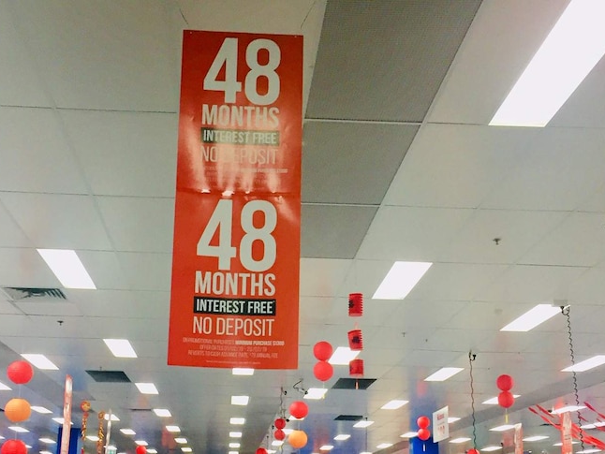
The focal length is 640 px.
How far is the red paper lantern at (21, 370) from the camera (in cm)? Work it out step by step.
Endpoints: (6, 372), (33, 372)
Actual size ~ 32.3 cm
Size in pixels = 33 - 6 = 27 px
Distance = focal length * actual size / size in pixels = 640 * 32.3 / 27 = 765.6 cm
